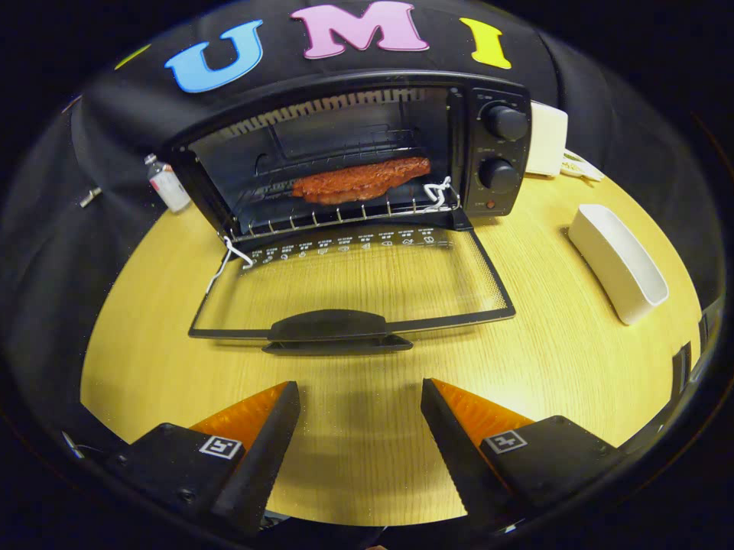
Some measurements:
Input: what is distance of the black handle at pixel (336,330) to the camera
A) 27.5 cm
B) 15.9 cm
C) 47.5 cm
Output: B
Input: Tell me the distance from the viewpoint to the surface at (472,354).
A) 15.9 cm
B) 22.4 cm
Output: A
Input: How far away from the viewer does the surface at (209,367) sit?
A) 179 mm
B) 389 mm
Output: A
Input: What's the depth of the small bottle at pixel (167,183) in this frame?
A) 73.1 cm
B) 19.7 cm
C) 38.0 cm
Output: C
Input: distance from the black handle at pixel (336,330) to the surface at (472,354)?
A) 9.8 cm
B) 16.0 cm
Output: A
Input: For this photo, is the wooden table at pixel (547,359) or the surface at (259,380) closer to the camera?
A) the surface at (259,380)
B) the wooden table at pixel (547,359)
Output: B
